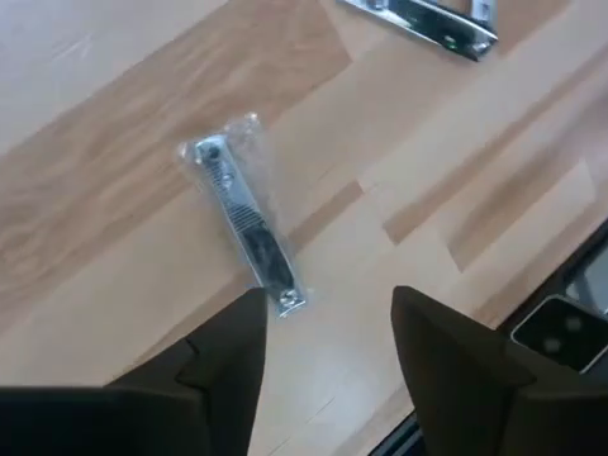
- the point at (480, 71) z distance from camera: 8 inches
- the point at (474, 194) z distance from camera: 9 inches
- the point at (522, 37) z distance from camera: 8 inches
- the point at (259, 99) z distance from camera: 6 inches
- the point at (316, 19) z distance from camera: 7 inches
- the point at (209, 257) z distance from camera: 7 inches
